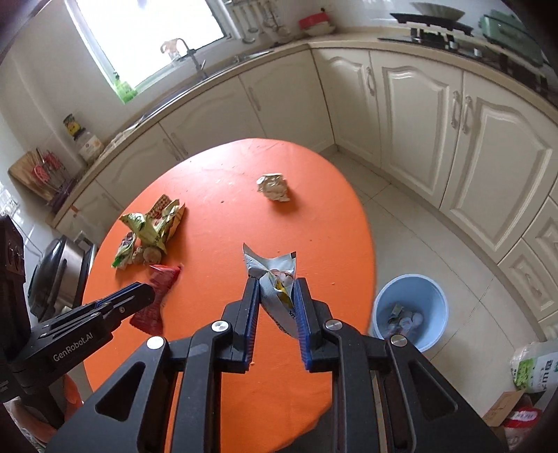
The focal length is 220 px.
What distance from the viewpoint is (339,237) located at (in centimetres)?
21.1

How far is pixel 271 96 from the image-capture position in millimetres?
922

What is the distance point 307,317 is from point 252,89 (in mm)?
1061

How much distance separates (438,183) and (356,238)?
2.725 feet

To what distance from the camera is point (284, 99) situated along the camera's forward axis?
0.960 m

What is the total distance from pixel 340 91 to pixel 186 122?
0.774 m

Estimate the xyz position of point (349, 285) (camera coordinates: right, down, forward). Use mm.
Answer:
(67, 50, 179)

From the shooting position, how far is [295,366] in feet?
0.499

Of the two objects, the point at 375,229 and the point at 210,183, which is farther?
the point at 375,229

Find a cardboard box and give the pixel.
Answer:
(502, 411)

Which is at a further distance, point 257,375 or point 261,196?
point 261,196

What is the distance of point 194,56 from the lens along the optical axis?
0.933 meters

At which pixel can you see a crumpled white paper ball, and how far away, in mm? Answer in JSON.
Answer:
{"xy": [274, 186], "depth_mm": 257}

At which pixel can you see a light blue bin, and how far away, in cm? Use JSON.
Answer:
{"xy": [410, 312], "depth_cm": 65.3}

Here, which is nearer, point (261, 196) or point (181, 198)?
point (261, 196)

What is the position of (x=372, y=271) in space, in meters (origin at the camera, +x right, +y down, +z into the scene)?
(0.089, 0.039, 0.179)

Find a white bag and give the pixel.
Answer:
(533, 365)

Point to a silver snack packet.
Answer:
(275,275)

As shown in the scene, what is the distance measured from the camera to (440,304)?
0.473m

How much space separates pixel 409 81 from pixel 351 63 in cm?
29.9

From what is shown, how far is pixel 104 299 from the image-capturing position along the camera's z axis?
12.5cm

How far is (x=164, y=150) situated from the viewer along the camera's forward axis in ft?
2.844
